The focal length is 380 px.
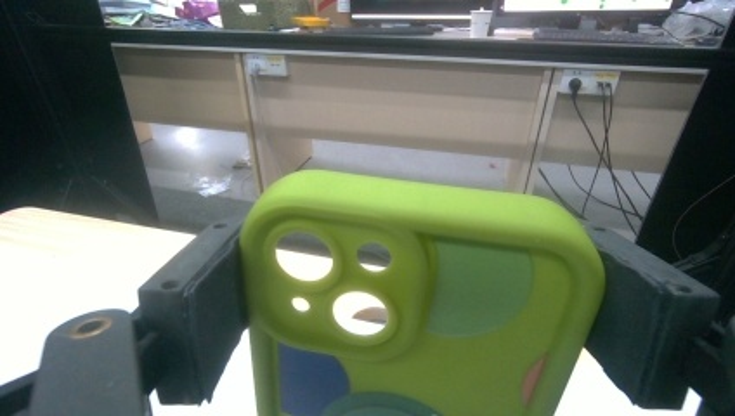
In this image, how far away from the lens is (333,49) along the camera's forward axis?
0.977 meters

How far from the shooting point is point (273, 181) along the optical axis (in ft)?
6.134

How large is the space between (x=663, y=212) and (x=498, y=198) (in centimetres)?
129.4

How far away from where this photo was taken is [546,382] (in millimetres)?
84

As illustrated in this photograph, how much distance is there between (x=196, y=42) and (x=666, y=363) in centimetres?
120.7

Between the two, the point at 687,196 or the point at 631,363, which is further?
the point at 687,196

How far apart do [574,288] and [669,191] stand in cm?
126.1

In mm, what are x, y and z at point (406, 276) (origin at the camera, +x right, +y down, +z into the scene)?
(8, 14, 79)

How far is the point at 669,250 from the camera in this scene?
1.129 meters

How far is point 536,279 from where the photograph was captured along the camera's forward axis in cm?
7.8

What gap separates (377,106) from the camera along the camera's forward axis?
150.2 centimetres

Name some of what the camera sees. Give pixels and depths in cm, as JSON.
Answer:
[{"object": "lime-green phone case", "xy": [416, 304], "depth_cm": 8.1}]

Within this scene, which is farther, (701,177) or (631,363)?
(701,177)

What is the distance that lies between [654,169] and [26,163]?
6.984 ft

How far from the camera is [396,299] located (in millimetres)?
81

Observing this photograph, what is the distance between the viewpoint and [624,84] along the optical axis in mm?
1223

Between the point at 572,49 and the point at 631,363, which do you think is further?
the point at 572,49

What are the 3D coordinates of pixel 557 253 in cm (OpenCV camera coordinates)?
(3.8, 0.9, 7.5)
